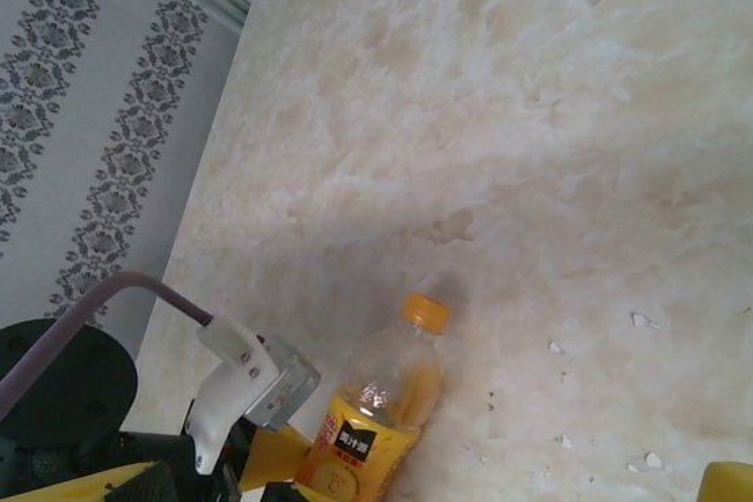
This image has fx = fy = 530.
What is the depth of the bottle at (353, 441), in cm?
33.4
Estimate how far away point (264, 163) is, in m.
0.632
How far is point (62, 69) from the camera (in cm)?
69.7
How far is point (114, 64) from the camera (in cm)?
74.1
